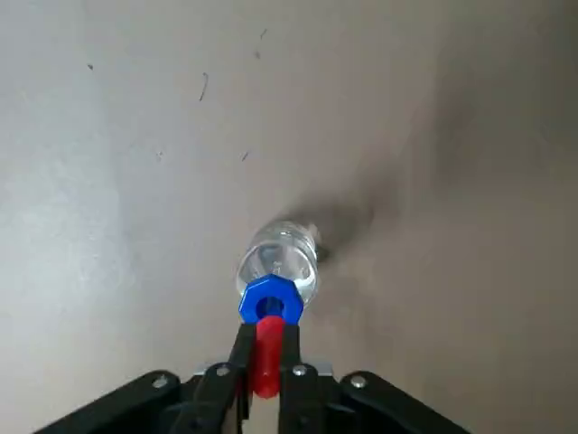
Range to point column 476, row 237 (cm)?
29.5 centimeters from the camera.
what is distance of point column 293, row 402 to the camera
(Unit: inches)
It's roughly 3.5 inches from the lens.
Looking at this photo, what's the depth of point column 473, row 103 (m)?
Around 0.264 meters.
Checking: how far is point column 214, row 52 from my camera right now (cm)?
The camera is 25.7 centimeters from point column 214, row 52.
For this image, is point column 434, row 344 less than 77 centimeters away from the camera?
Yes.
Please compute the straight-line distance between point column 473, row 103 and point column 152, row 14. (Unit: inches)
Estimated: 9.7 inches.
